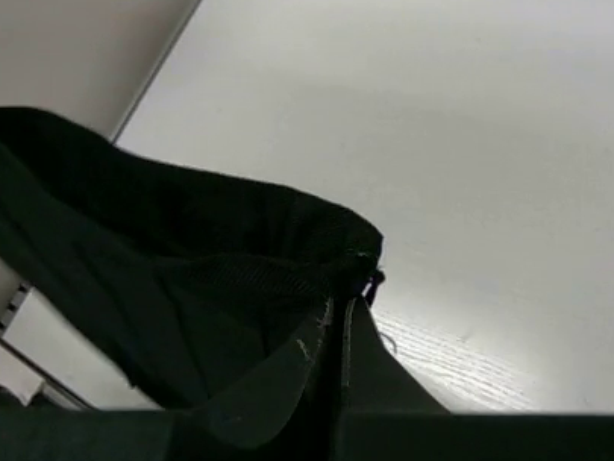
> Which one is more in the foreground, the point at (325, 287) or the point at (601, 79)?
the point at (325, 287)
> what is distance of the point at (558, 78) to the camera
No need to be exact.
around 612 mm
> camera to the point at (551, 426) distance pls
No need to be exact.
around 32 mm
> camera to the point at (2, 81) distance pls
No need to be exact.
around 839 mm
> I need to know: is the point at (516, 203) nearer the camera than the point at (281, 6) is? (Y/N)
Y
